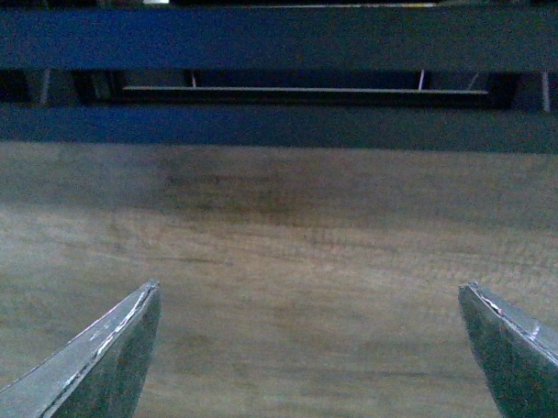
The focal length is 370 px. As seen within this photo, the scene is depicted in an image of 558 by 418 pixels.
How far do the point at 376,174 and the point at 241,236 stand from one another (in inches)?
3.85

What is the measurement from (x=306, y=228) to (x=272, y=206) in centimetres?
2.7

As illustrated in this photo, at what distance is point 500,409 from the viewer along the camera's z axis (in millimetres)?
85

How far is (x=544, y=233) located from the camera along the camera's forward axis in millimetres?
228

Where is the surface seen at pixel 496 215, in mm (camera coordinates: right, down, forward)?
(134, 4, 225)

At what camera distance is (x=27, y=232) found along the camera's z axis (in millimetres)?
268

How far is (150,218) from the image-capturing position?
251 mm

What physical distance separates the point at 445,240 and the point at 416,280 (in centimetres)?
3.7

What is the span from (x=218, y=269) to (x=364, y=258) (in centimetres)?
10.5

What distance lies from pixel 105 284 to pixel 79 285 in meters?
0.02

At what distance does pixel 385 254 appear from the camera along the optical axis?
0.25 m

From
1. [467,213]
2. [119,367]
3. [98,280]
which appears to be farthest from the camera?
[98,280]

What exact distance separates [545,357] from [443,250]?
17.9cm

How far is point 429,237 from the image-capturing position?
23.7 cm

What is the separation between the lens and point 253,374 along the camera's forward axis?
1.084 feet

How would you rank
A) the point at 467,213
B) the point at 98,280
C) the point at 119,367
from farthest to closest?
1. the point at 98,280
2. the point at 467,213
3. the point at 119,367

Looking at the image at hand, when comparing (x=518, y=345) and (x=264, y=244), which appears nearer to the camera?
(x=518, y=345)

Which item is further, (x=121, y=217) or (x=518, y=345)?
(x=121, y=217)

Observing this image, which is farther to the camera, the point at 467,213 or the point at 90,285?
the point at 90,285

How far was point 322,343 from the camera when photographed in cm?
29.9

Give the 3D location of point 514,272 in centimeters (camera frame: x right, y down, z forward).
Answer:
(16.0, 4.3, 24.6)

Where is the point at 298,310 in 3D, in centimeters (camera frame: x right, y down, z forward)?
(1.5, 7.8, 28.1)

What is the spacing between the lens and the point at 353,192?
0.23 metres
